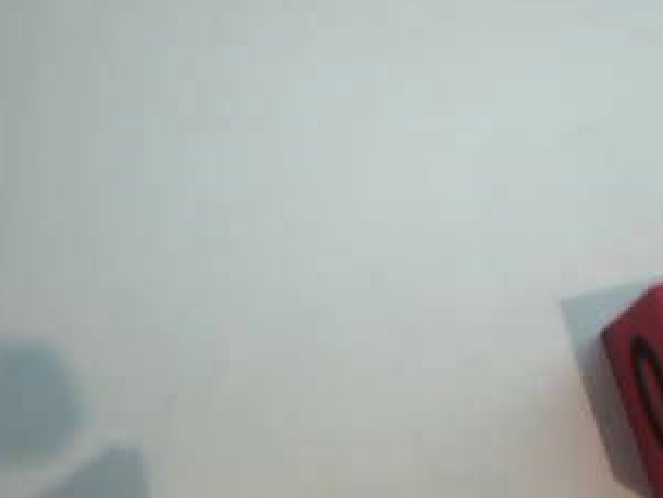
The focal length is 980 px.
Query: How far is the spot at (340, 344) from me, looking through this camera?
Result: 286 millimetres.
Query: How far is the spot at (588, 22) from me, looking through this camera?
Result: 322 millimetres.
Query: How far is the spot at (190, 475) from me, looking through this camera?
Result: 275 millimetres.
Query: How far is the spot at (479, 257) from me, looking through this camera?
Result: 295 millimetres.
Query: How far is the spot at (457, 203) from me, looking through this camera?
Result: 300 millimetres.
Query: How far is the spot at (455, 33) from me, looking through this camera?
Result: 319 millimetres.
